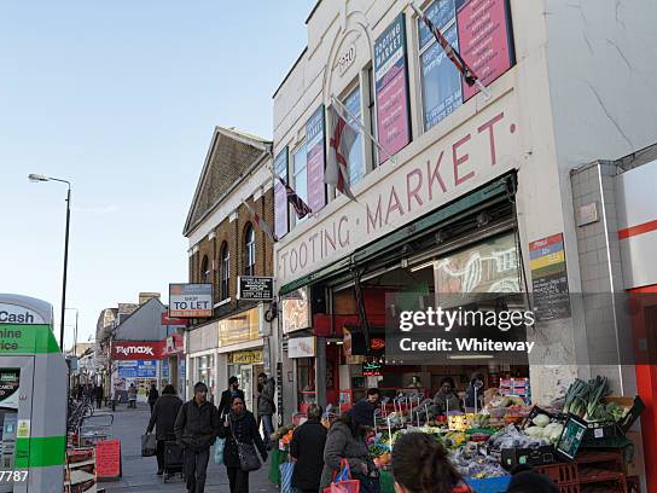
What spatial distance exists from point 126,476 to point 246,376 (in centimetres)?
1036

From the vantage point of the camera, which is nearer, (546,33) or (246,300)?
(546,33)

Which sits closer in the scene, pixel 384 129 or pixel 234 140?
pixel 384 129

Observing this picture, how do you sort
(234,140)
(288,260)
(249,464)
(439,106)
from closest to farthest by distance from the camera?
(249,464), (439,106), (288,260), (234,140)

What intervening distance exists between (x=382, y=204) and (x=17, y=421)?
728 cm

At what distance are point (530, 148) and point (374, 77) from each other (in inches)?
217

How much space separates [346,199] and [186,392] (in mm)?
19868

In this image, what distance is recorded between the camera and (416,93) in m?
11.7

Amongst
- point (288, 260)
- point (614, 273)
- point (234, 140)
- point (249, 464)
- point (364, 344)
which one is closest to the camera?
point (614, 273)

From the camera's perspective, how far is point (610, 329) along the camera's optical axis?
23.8 ft

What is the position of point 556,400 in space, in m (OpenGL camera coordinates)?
(2.45, -1.66, -7.38)

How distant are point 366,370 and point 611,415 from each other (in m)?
10.1

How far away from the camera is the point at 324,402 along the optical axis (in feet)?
53.9

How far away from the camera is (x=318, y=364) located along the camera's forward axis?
16373 millimetres

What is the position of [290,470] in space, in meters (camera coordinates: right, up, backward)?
(-0.48, -2.85, -8.67)

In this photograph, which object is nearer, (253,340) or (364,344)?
(364,344)

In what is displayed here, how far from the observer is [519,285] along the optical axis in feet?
28.7

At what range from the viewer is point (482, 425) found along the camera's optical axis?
8.03 m

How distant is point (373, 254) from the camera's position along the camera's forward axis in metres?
12.6

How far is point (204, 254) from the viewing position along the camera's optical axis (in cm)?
2974

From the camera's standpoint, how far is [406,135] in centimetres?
1184

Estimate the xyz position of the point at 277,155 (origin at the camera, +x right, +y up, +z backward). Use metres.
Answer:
(-1.45, 2.58, -19.29)

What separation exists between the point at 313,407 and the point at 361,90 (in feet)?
25.7
